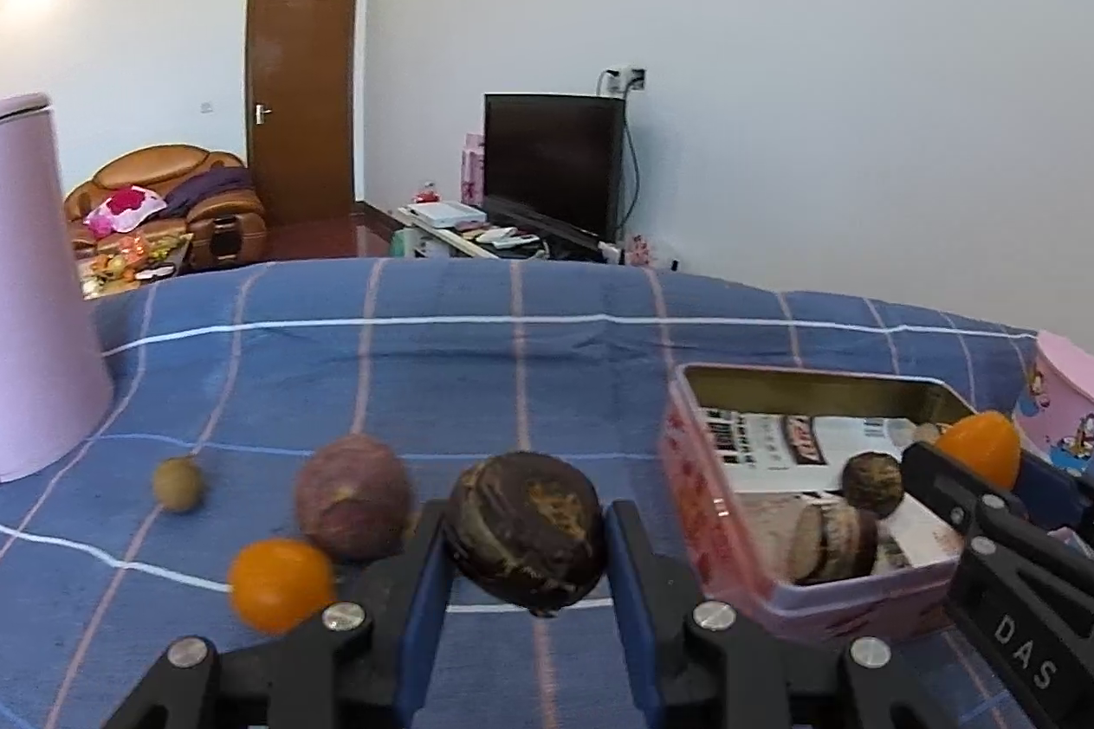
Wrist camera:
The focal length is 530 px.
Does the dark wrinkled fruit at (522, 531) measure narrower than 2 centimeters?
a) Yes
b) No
b) No
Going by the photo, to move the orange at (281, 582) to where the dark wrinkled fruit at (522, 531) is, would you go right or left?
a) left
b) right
b) right
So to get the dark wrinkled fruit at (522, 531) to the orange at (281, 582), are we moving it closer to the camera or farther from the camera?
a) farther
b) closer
a) farther
